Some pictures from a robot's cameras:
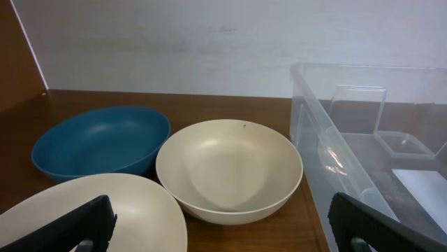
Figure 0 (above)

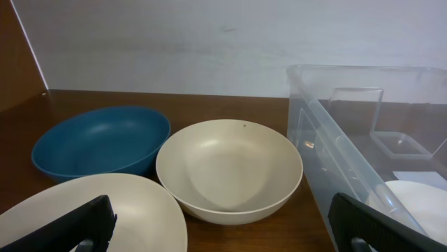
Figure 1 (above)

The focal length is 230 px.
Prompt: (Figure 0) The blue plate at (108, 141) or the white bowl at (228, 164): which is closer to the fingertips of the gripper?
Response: white bowl

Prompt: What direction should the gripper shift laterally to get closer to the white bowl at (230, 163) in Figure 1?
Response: right

